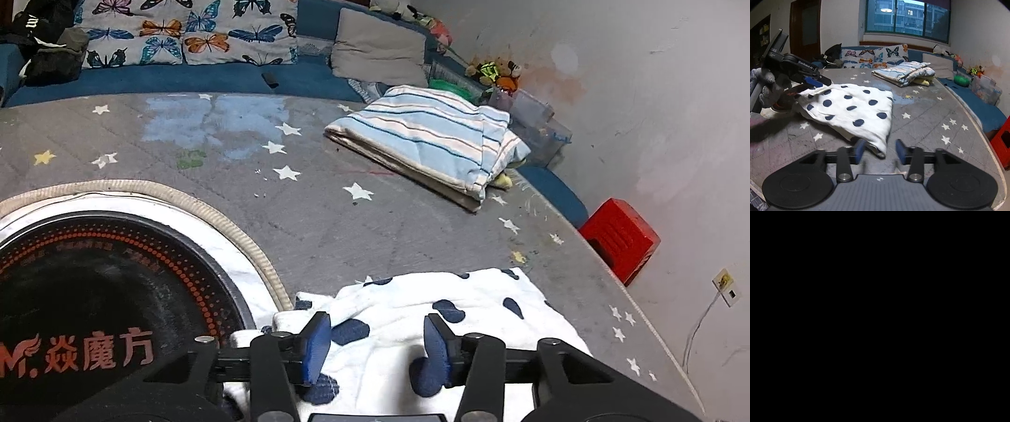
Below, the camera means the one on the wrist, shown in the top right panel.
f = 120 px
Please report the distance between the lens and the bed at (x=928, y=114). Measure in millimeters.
305 millimeters or so.
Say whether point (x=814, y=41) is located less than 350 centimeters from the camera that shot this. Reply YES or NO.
YES
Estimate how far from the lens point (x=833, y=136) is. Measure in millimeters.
224 millimeters or so.
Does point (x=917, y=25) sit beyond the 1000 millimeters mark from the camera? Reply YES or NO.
YES
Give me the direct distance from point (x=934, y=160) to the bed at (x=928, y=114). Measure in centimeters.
Straight line: 24.2 centimeters.
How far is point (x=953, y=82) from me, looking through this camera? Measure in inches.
The camera is 62.6 inches from point (x=953, y=82).
